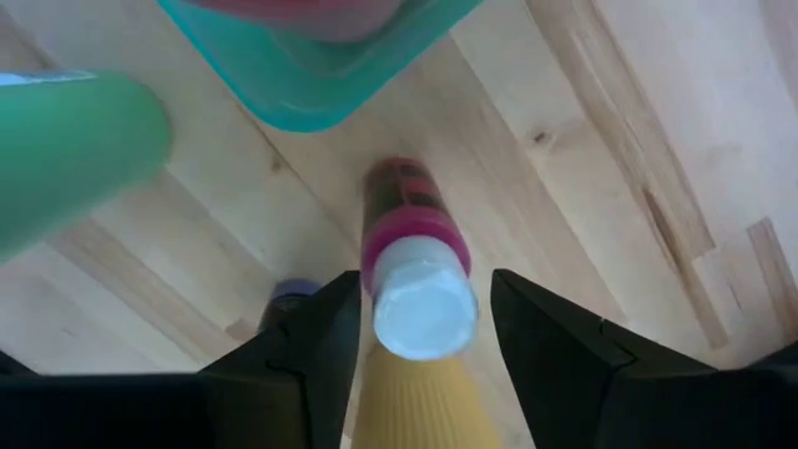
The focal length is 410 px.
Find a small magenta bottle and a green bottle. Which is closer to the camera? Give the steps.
Small magenta bottle: at (417, 260), depth ≈ 10.1 cm
Green bottle: at (84, 126), depth ≈ 12.5 cm
Compare the depths: 10.1 < 12.5
Answer: small magenta bottle
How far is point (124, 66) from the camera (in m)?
0.163
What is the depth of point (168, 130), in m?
0.172
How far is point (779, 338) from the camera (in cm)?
24.1
